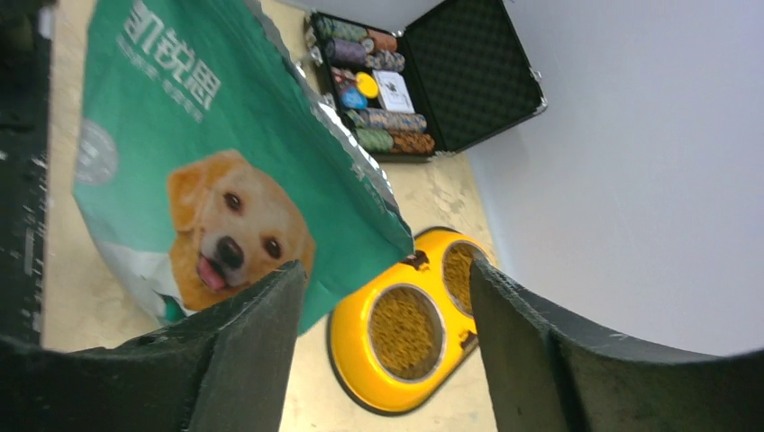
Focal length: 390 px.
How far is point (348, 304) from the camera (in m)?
0.539
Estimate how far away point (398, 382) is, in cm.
51.7
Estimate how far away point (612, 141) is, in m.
0.668
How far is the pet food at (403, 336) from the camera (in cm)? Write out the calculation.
True span ≈ 12.8 cm
Edges: (396, 288), (410, 379)
Apparent span = √((410 − 396)² + (379 − 288)²) = 92 px
Distance from the camera = focal length × true span / apparent span = 390 × 12.8 / 92 = 54.3 cm
